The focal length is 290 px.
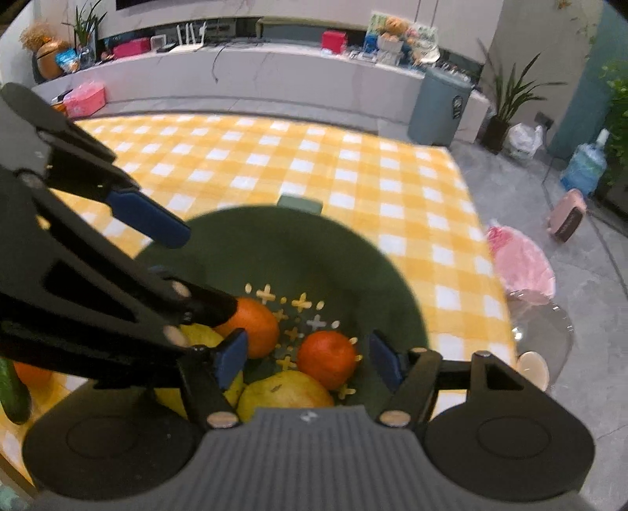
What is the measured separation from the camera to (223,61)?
126.7 centimetres

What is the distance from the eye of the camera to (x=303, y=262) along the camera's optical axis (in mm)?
230

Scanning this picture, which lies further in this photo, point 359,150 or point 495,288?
point 359,150

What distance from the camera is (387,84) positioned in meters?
1.291

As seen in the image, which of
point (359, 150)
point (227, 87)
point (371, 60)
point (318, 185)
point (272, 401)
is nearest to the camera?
point (272, 401)

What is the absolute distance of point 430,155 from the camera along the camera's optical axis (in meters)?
0.450

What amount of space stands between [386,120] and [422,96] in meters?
0.296

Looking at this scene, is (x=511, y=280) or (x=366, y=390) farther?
(x=511, y=280)

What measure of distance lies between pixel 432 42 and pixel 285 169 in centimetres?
155.2

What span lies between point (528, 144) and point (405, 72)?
880mm

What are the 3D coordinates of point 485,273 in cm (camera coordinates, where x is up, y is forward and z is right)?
(-0.8, 29.9, 20.2)

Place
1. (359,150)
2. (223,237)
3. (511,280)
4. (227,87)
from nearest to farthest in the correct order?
(223,237)
(359,150)
(511,280)
(227,87)

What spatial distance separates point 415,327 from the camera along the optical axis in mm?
165

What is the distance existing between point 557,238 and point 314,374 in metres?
1.462

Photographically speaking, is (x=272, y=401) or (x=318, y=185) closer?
(x=272, y=401)

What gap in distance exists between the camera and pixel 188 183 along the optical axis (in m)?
0.341

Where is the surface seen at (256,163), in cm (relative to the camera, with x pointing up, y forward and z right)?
(13.8, 37.6, -7.4)

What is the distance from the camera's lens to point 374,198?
0.353 meters

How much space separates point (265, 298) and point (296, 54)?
1483 millimetres

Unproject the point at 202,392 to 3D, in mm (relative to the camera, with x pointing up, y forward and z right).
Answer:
(-34, 70, -29)

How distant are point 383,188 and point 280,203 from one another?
206 mm

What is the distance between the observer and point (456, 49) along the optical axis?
3.978 feet

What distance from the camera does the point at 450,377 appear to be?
0.276ft
